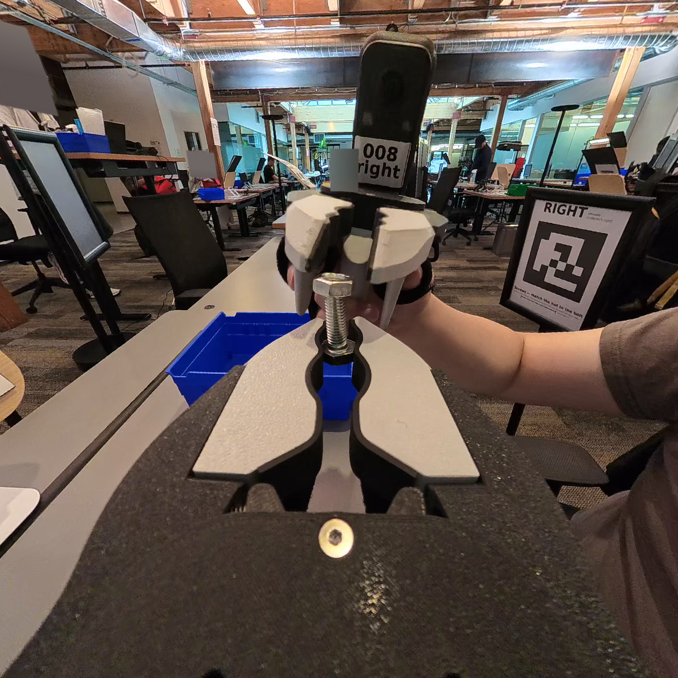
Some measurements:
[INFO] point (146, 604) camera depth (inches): 1.6
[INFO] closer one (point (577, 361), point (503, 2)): point (577, 361)
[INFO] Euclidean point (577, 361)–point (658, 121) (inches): 311.0
